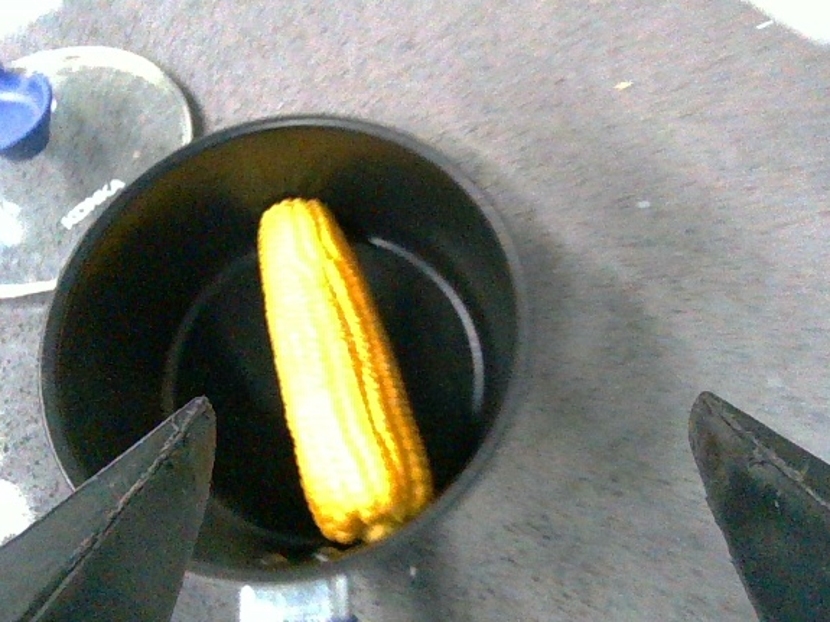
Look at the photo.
<question>What left-right shift would put the TCP in line with the lid at pixel (19, 202) in mm? Just the number. Use signs: + is left.</question>
<answer>+228</answer>
<question>What distance lies between the corn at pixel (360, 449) and the tips of the gripper in mm? Just the number.</question>
<answer>115</answer>
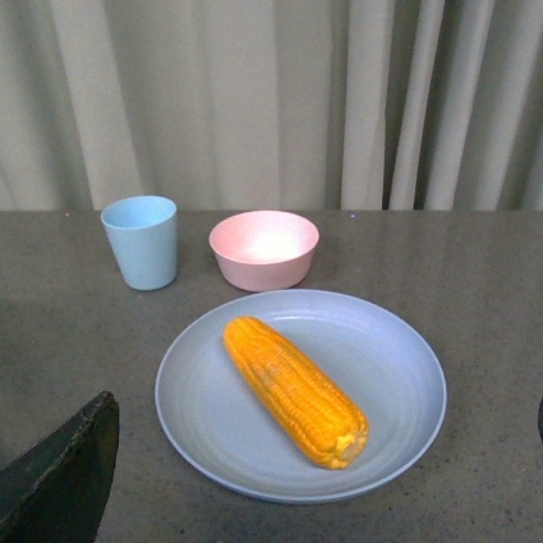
<question>What left-right shift would put the TCP in line with the plate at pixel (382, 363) in mm? Just the number. Positive means left.</question>
<answer>-76</answer>
<question>What distance lies between the corn and the tips of the gripper in mm? Just the number.</question>
<answer>260</answer>
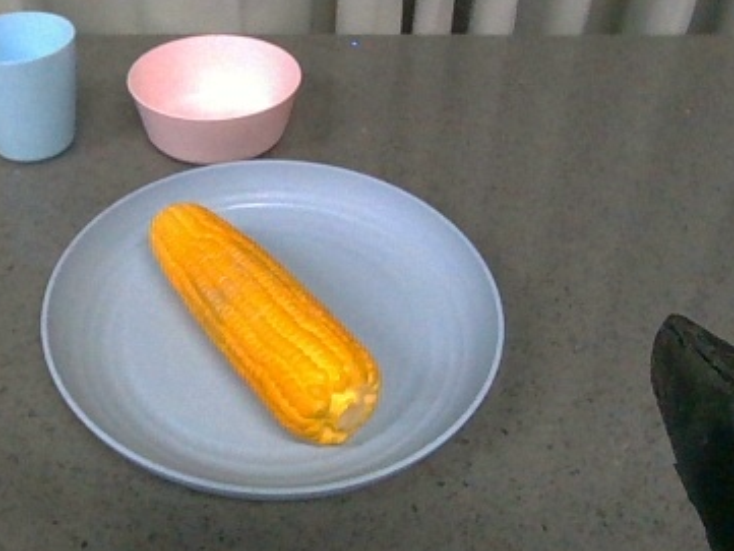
<question>What left-right shift would put the TCP in line with the plate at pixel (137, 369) in mm? Just the number. Use signs: + is left.</question>
<answer>+63</answer>
<question>What distance lies between the corn and the tips of the gripper in mm? Just the number.</question>
<answer>261</answer>
